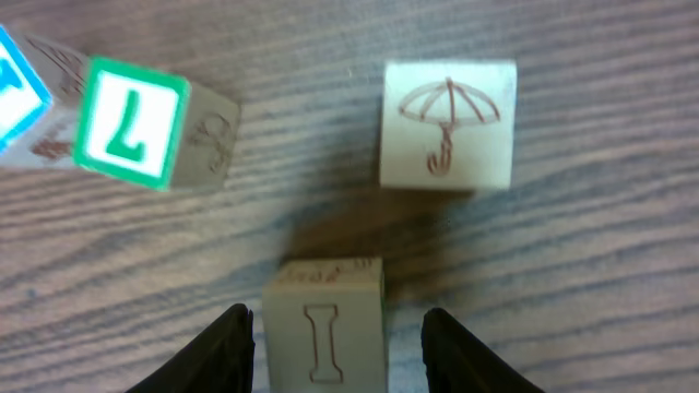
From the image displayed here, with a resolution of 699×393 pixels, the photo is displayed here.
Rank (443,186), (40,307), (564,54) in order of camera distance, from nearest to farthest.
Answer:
(443,186), (564,54), (40,307)

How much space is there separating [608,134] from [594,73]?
0.02m

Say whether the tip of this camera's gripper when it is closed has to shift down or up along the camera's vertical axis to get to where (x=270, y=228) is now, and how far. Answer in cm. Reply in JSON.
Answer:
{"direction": "up", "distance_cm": 2.3}

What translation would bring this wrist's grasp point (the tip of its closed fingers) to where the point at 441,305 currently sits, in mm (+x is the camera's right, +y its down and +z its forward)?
(31, 1, 20)

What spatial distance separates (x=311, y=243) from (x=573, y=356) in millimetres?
90

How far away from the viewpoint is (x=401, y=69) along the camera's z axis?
8.3 cm

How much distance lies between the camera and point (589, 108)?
0.11 metres

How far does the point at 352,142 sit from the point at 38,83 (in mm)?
89

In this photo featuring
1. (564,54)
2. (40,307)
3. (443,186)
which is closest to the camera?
(443,186)

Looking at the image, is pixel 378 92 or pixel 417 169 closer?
pixel 417 169

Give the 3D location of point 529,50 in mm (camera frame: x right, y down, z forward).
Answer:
(56, -44, 108)

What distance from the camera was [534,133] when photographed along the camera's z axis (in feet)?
0.36

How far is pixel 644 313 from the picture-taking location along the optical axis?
4.23 inches

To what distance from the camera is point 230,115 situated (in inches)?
4.49

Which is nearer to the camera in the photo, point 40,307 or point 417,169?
point 417,169

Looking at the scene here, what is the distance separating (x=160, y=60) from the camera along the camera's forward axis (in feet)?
0.41

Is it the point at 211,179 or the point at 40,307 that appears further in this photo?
the point at 40,307

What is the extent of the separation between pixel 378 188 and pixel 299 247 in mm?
33

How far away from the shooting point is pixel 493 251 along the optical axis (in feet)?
0.37

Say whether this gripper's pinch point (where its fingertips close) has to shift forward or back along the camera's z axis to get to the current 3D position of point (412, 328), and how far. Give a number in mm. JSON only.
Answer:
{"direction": "forward", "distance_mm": 22}

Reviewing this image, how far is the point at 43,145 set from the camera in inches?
4.16

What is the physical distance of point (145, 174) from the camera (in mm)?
93

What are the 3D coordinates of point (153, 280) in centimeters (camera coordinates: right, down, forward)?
(-7.0, 3.1, 12.7)

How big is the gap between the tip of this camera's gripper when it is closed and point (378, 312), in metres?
0.02

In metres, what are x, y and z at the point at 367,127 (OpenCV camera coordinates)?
(0.007, -0.022, 0.115)

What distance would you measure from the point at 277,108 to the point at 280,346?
7.4 centimetres

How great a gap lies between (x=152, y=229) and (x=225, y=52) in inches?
2.66
